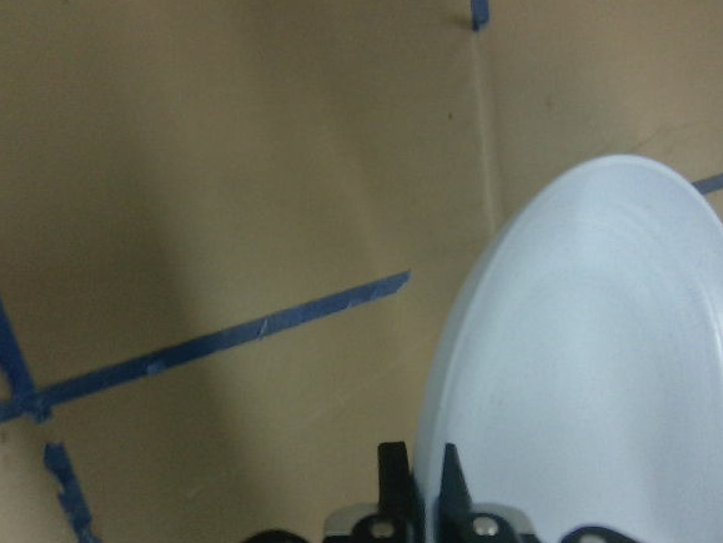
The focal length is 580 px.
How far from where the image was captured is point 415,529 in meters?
0.113

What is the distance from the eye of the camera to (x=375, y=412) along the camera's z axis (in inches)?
13.68

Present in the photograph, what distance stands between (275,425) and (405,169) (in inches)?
6.20

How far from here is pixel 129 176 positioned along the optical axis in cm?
26.4

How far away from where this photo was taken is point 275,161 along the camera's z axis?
11.19 inches

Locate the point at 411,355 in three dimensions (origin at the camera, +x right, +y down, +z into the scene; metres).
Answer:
(0.029, 0.049, 0.343)

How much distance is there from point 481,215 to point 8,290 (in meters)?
0.237

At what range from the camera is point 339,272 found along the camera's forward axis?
313 mm

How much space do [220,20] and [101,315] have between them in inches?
5.72

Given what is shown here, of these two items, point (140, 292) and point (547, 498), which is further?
point (140, 292)

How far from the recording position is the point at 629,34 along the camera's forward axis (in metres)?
0.329

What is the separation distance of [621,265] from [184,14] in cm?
20.6

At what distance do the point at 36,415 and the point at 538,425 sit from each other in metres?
0.230

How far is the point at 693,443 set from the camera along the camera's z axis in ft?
0.751

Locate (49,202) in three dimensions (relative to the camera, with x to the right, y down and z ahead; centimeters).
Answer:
(-13.5, -3.0, 25.7)

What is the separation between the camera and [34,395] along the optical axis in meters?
0.277

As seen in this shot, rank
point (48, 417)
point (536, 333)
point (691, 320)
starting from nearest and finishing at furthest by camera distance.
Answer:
point (536, 333) < point (691, 320) < point (48, 417)

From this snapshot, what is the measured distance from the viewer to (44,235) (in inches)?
10.21

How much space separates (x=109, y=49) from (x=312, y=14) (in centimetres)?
9.0

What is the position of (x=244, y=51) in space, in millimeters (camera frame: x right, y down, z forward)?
(-53, -99, 265)

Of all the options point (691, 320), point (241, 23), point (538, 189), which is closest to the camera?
point (691, 320)

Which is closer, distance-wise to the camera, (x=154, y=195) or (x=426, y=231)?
(x=154, y=195)

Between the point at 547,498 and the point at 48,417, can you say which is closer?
the point at 547,498
